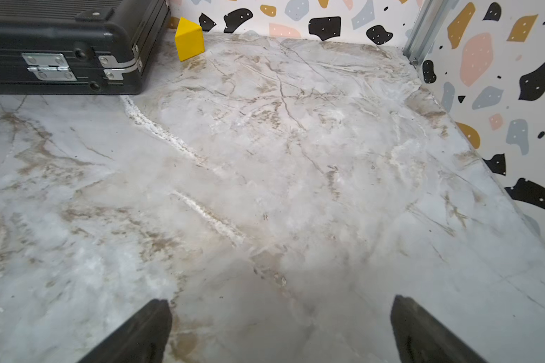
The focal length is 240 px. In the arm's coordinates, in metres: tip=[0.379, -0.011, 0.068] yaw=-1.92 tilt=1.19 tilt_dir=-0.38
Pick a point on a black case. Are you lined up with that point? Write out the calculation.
Black case: at (54, 30)
Spot straight below the gripper: (274, 337)
Error right in the picture ≈ -0.198 m
Error up in the picture ≈ 0.191 m
Picture right, in the arm's axes = (cos(yaw), sin(yaw)) = (cos(-1.92), sin(-1.92)) = (-0.342, -0.940)
Picture up, in the arm's axes = (-sin(yaw), cos(yaw)) = (0.940, -0.342)
Move = error right × picture right + error up × picture up = -0.198 × (-0.342, -0.940) + 0.191 × (0.940, -0.342) = (0.247, 0.121) m
Goal = tip + move = (0.379, -0.011) + (0.247, 0.121) = (0.626, 0.110) m
Distance to move = √(0.247² + 0.121²) = 0.275 m
Lined up (within 0.02 m)? 0.275 ≥ 0.02, so no
